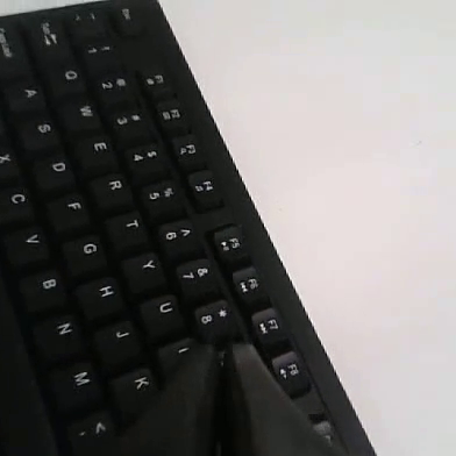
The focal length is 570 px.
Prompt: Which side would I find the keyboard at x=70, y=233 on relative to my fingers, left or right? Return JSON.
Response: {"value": "left"}

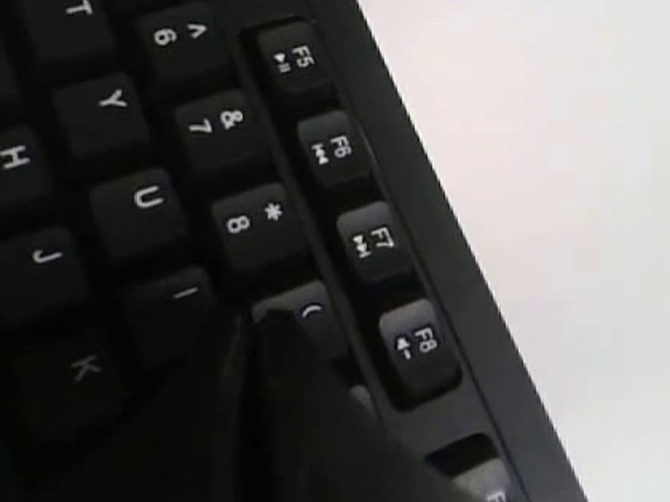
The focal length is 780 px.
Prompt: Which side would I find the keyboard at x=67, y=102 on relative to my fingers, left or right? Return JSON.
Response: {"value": "left"}

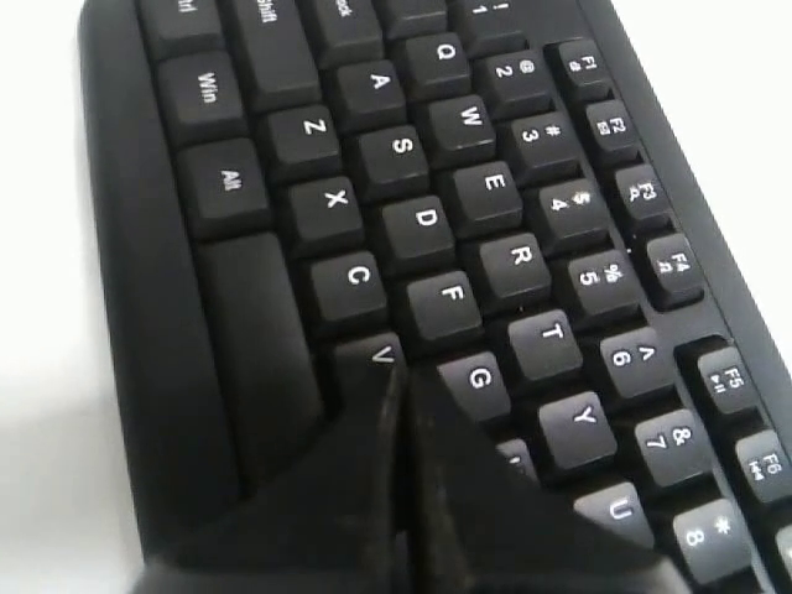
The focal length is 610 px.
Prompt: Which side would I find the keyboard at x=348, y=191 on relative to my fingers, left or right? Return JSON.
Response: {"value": "left"}

